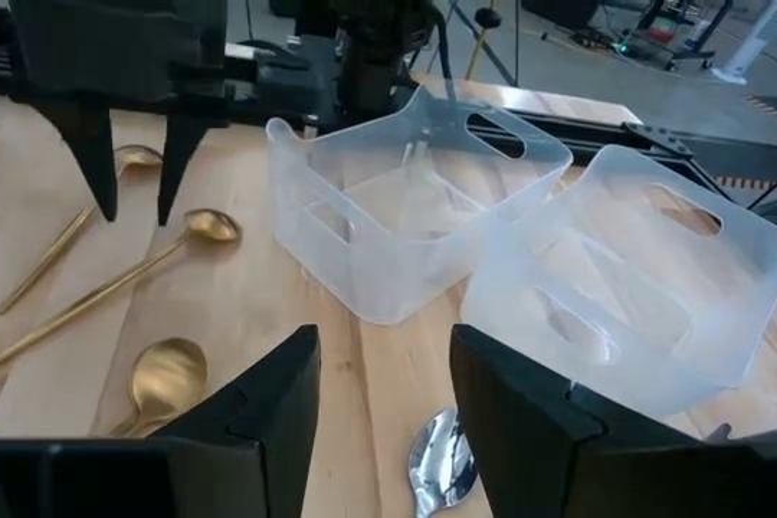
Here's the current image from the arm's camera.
[request] Were the silver spoon at (x=442, y=465) and the gold spoon at (x=212, y=225) swapped, would the camera then see the silver spoon at (x=442, y=465) to the left or right of the gold spoon at (x=212, y=225)?
[reply] Left.
[request] If the gold spoon at (x=212, y=225) were moved slightly leftward in the frame, would it get farther from the silver spoon at (x=442, y=465) in the image?
[reply] Yes.
[request] If the picture were flipped upside down, would the gold spoon at (x=212, y=225) be below the silver spoon at (x=442, y=465)?
[reply] Yes.
